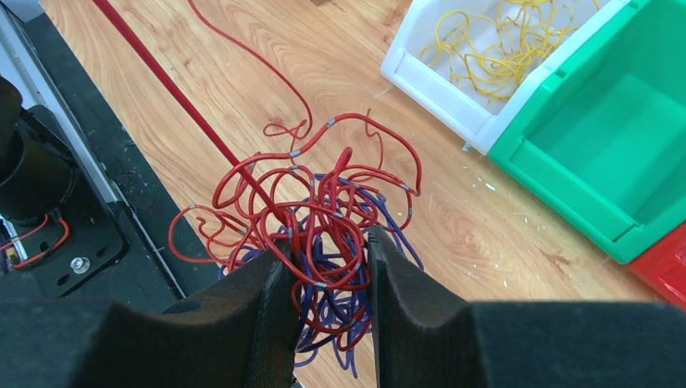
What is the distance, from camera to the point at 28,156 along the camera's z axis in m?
0.31

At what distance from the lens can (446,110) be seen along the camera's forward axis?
0.32m

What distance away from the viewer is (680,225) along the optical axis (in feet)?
0.78

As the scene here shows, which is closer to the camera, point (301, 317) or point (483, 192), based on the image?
point (301, 317)

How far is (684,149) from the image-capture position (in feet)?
1.04

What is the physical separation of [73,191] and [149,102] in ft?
0.36

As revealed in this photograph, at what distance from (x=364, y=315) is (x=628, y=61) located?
36.0 cm

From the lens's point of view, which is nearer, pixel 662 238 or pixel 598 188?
pixel 662 238

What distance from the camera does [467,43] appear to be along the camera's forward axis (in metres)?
0.38

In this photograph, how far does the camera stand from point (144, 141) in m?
0.38

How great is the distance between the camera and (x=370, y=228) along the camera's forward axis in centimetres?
14.0

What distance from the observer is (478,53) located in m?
0.38

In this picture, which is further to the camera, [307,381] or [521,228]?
[521,228]

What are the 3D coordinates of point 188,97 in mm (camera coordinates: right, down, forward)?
(-154, -96, 397)

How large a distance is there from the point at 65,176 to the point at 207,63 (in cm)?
16.9

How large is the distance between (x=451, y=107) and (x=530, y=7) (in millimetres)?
161

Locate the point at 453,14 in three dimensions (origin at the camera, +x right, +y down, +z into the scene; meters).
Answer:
(0.098, -0.160, 0.347)

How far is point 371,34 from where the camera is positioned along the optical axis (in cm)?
40.4

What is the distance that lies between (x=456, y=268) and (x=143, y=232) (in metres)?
0.27

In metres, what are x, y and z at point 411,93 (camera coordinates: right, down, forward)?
(0.058, -0.086, 0.335)

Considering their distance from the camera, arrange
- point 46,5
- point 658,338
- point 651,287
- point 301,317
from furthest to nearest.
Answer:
point 46,5
point 651,287
point 301,317
point 658,338

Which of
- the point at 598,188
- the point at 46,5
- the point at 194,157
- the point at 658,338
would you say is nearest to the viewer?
the point at 658,338

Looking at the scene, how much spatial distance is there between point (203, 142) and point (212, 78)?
0.246 ft
